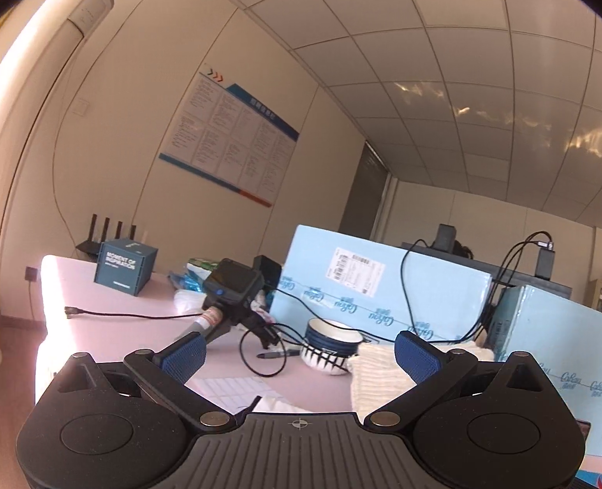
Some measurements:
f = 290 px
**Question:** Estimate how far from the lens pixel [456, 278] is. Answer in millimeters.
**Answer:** 479mm

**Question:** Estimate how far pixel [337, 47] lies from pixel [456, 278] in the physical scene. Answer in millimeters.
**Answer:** 2184mm

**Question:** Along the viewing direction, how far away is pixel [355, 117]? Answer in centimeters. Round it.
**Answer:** 299cm

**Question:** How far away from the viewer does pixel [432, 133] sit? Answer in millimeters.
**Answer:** 2653mm

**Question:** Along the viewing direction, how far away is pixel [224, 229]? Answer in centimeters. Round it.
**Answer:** 225cm

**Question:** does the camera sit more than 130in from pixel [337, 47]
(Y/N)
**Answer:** N

